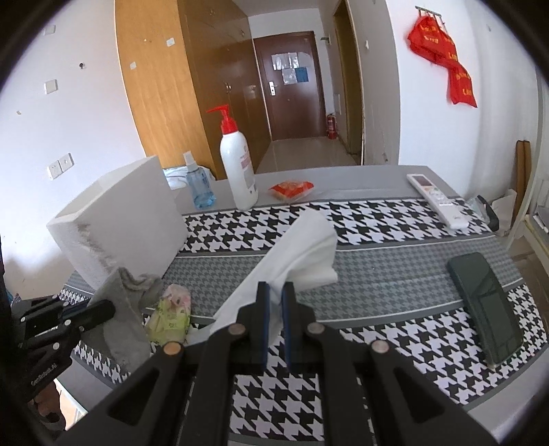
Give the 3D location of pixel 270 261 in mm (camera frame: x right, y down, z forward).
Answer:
(-3, 18, 138)

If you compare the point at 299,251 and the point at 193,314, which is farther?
the point at 193,314

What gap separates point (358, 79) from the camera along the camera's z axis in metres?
1.89

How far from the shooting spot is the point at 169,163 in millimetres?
1436

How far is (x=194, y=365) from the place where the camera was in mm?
63

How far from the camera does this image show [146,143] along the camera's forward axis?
1.32 meters

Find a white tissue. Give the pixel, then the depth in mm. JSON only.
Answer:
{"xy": [299, 254], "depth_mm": 124}

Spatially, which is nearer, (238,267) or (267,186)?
(238,267)

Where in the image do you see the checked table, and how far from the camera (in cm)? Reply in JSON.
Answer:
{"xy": [377, 274], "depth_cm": 23.3}

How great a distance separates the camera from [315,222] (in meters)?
0.13

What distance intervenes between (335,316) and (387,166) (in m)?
0.43

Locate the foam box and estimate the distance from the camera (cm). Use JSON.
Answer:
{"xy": [130, 220], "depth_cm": 22.9}

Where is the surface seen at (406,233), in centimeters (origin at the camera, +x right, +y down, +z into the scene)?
(20.1, 0.0, 27.6)

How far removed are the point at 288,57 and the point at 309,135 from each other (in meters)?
1.51

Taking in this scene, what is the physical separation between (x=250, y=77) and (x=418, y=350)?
3284 millimetres

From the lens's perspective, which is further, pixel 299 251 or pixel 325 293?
pixel 325 293

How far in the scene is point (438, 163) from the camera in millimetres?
1051

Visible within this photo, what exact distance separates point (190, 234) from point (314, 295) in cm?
25.4

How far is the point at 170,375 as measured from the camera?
0.05m

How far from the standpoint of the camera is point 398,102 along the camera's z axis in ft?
2.98

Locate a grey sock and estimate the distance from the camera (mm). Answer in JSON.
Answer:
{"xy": [120, 309], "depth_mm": 137}
